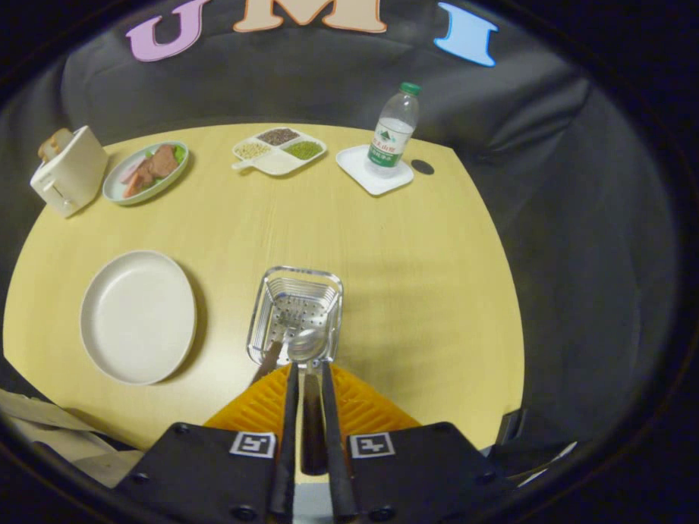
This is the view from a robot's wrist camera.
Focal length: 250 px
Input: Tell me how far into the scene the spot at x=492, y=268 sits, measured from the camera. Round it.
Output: around 42 cm
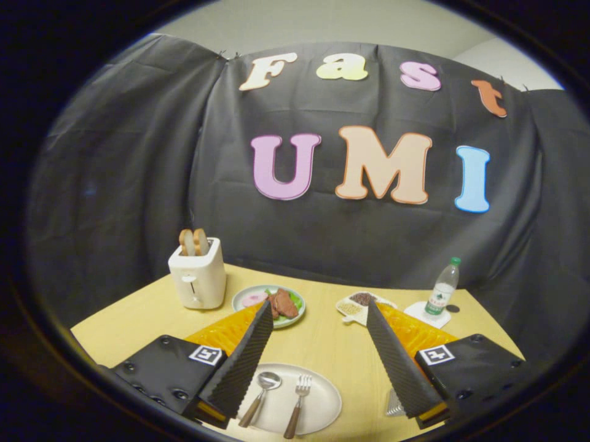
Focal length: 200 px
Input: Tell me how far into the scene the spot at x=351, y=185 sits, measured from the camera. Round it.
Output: around 74 cm
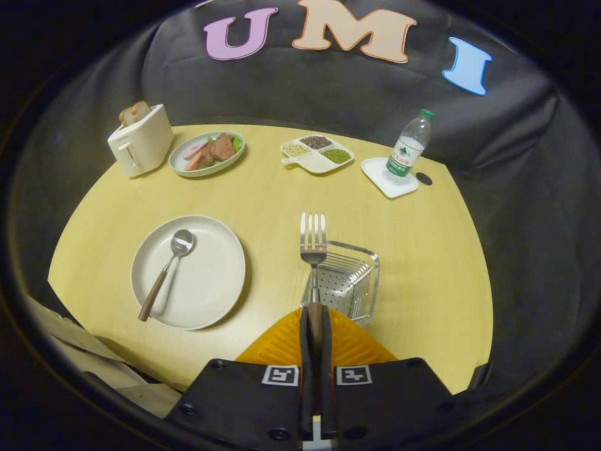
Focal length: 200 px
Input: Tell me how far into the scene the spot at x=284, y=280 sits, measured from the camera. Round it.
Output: around 31 cm
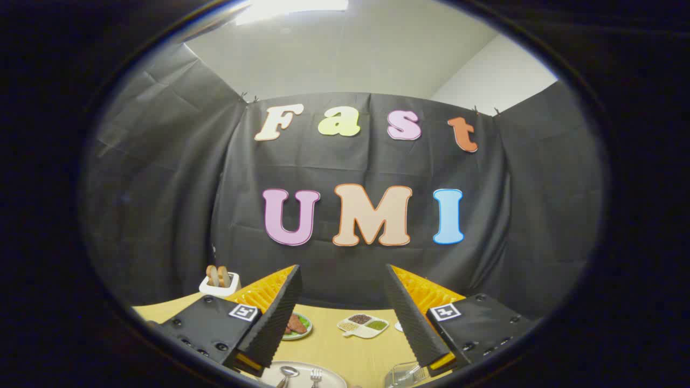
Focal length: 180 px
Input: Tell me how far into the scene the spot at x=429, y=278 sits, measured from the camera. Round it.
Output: around 73 cm
